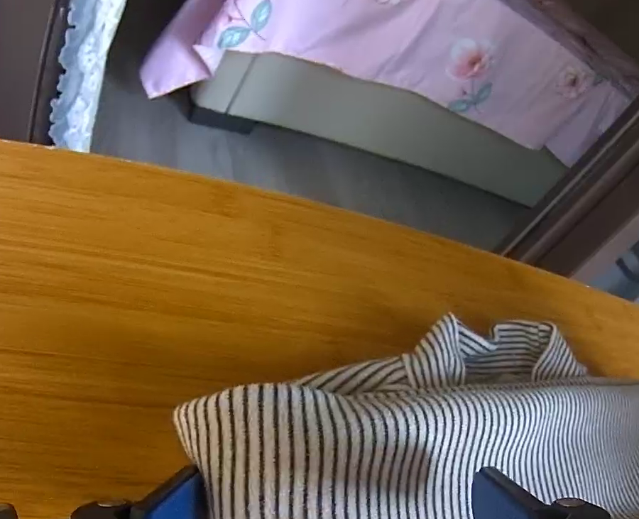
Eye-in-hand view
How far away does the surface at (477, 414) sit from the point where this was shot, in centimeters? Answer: Close to 17.0 centimeters.
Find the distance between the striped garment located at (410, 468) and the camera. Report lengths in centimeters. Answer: Roughly 15.0 centimeters.
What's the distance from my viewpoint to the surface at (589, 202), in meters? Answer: It's about 0.727 meters away.
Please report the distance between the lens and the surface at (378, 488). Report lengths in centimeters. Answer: Around 14.2 centimeters.
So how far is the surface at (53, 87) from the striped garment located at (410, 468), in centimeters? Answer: Around 62.8 centimeters.
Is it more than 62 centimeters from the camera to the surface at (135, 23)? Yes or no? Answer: Yes.
